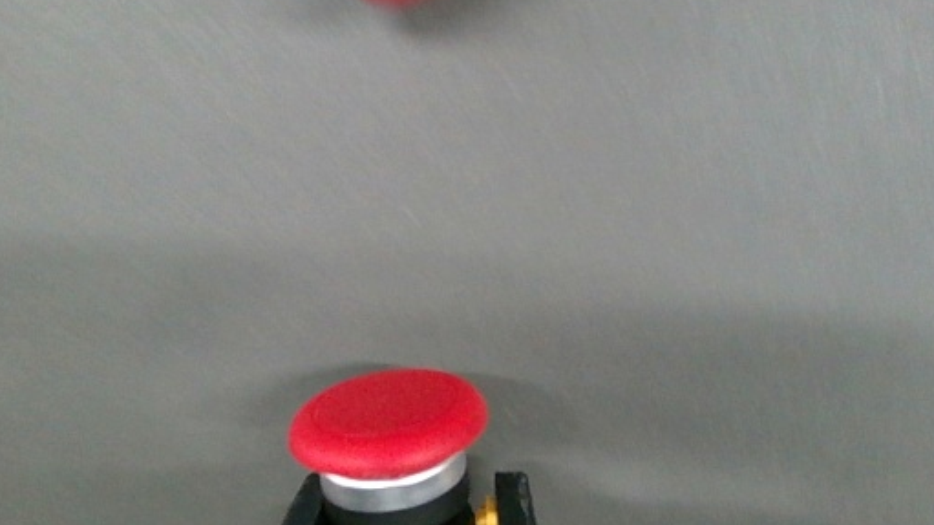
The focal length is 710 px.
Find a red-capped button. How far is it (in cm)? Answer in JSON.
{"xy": [393, 423], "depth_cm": 13.7}
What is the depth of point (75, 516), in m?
0.166
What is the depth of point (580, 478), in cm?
16.5
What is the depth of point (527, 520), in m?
0.137
